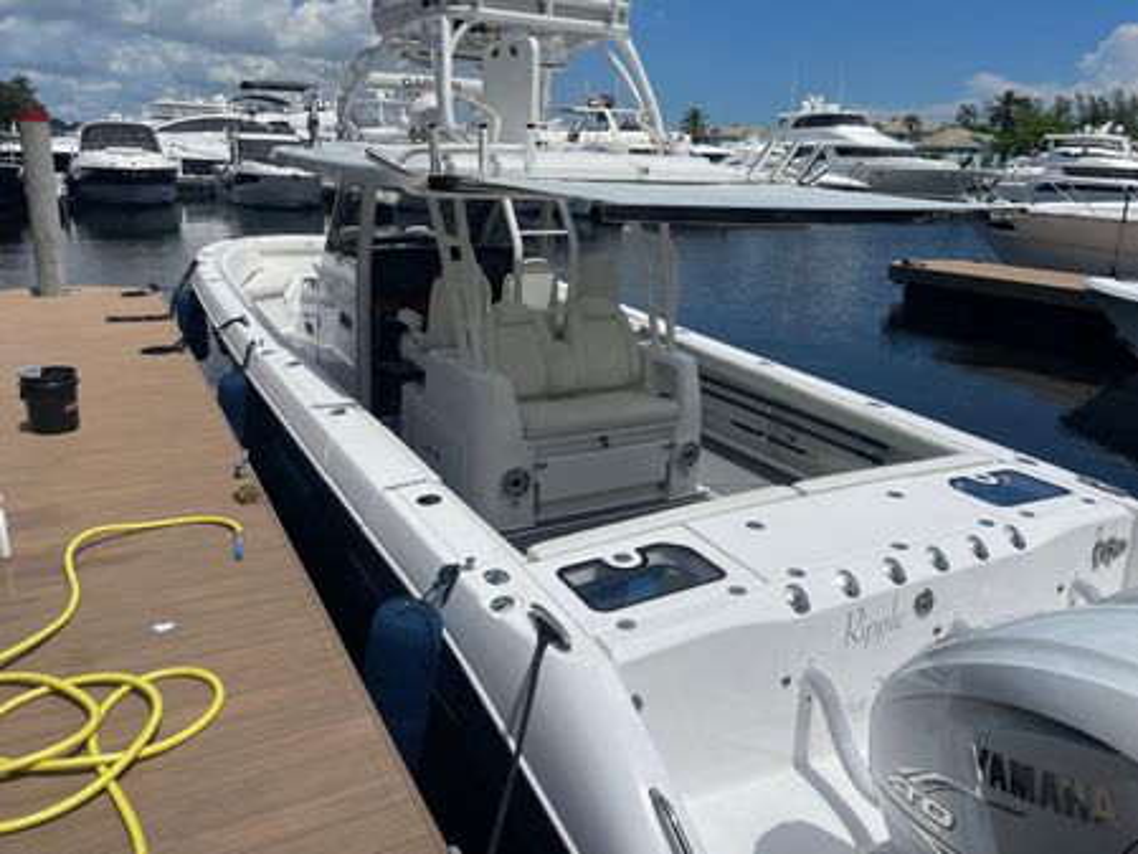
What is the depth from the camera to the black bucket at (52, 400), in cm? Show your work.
Opposite edges: (48, 364), (48, 435)
True size parallel to the image plane ≈ 33.8 cm
Apparent size = 435 - 364 = 71 px
Focal length ≈ 950 px
Distance = focal length * true size / apparent size = 950 * 33.8 / 71 = 452.3 cm
